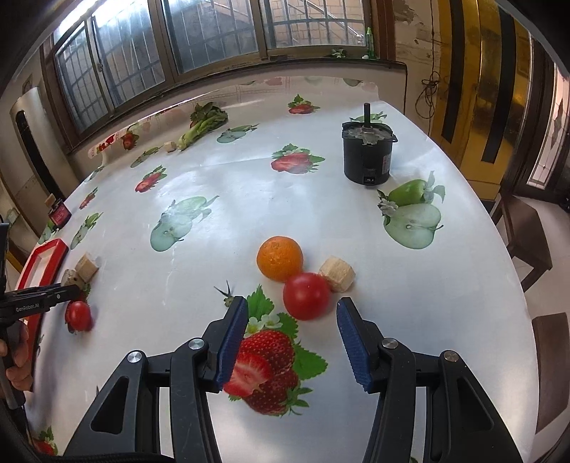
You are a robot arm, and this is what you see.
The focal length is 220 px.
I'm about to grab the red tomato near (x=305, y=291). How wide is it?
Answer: 3.1 centimetres
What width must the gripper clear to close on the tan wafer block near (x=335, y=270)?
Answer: 2.6 centimetres
